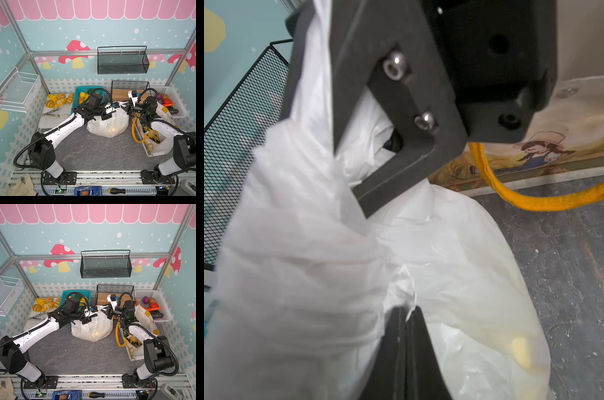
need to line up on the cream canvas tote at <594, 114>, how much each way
To point right at the cream canvas tote at <594, 114>, I need to shift 0.161 m to the right and 0.059 m up.
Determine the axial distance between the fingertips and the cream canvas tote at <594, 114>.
The axial distance from the jaws to the cream canvas tote at <594, 114> is 0.132 m.
